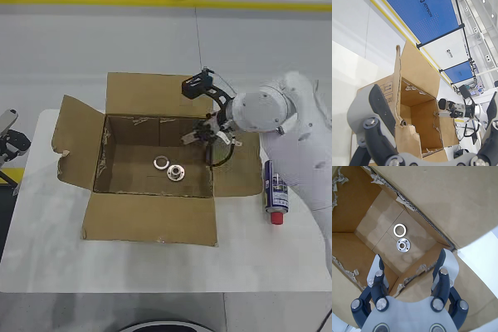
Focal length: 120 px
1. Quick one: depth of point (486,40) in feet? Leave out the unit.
24.5
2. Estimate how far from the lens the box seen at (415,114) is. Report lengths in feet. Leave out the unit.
2.0
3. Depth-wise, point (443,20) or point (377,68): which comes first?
point (377,68)
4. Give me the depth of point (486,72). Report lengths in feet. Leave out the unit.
22.1
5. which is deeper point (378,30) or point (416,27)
point (416,27)
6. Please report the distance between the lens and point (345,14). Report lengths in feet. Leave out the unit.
4.4
